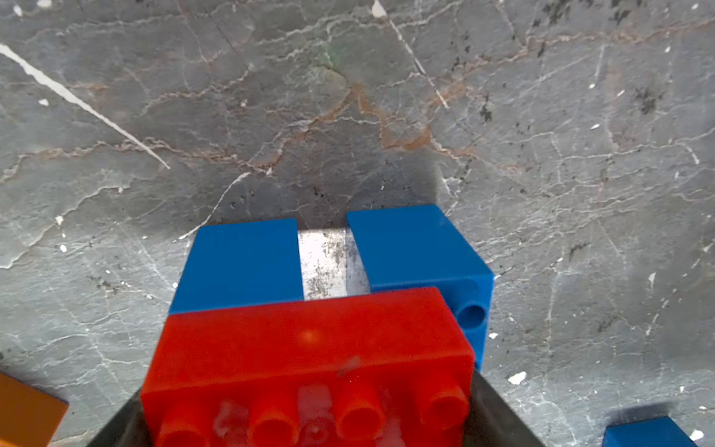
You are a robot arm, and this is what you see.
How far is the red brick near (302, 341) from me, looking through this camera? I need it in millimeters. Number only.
78
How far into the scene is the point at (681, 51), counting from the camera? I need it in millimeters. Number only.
123
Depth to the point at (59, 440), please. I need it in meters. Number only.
0.147
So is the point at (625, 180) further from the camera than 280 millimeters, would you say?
No
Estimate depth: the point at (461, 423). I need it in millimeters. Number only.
84
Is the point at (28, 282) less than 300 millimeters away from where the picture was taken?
Yes
